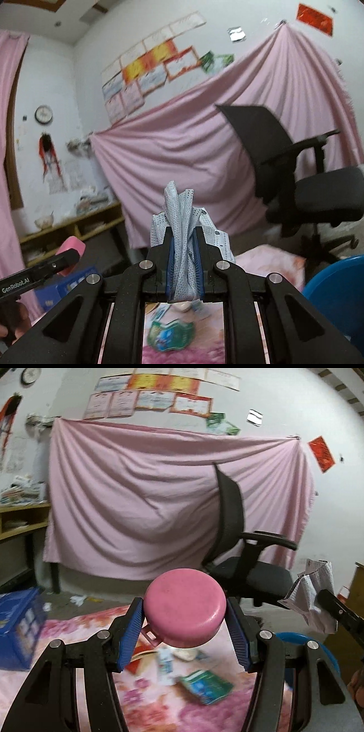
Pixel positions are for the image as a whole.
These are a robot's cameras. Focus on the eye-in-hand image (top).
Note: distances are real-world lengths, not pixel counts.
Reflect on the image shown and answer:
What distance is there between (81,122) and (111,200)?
964 millimetres

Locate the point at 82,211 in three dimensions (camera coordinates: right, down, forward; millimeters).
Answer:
(-798, 228, 1206)

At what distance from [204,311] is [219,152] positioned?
2.977 ft

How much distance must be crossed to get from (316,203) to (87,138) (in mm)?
1788

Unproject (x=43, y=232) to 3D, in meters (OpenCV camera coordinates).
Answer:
(-0.795, 0.280, 0.721)

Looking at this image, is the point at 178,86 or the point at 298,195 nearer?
the point at 298,195

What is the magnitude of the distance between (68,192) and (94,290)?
1.552 meters

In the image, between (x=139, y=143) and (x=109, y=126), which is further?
(x=109, y=126)

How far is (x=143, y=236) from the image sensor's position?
131.0 cm

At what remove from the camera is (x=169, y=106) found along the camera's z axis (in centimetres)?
107.9

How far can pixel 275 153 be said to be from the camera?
438 millimetres

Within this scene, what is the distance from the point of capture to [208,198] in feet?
3.540

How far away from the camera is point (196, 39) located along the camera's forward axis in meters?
0.986

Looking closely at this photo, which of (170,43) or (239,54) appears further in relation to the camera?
(170,43)

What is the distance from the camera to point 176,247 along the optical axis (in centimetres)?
10.5

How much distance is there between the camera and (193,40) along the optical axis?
997 millimetres

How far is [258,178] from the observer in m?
0.596

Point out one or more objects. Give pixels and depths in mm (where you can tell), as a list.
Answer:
- blue bin [362,297]
- crumpled pale blue face mask [181,224]: 121 mm
